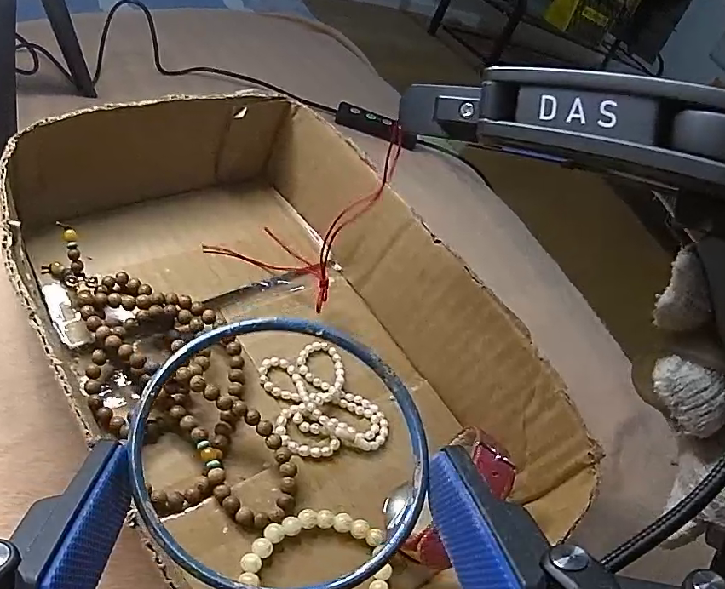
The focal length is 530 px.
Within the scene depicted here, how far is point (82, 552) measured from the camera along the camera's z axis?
0.07 m

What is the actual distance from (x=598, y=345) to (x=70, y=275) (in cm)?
35.0

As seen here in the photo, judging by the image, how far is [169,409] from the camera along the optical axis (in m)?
0.20

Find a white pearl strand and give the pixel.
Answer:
(326, 405)

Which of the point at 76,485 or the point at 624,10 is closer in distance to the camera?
the point at 76,485

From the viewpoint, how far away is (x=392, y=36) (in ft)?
5.32

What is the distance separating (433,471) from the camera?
4.54 inches

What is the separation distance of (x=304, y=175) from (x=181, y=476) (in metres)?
0.18

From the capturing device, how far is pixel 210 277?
0.827 ft

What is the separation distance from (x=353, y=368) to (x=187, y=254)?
0.10 m

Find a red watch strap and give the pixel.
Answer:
(492, 460)

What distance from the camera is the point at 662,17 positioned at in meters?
1.83

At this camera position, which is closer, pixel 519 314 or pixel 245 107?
pixel 245 107

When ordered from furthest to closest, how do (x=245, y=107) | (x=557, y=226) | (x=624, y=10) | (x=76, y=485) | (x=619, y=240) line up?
(x=624, y=10), (x=619, y=240), (x=557, y=226), (x=245, y=107), (x=76, y=485)

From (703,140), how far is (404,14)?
2.08 m

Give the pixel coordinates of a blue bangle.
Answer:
(190, 367)

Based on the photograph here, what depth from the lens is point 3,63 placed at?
8.75 inches

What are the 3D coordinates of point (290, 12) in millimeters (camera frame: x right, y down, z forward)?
(-78, -353, 585)

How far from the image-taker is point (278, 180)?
0.31 m

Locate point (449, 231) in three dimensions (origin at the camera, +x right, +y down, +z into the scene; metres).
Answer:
(0.063, -0.045, 0.371)

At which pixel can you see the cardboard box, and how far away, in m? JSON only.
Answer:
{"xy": [497, 324], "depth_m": 0.238}
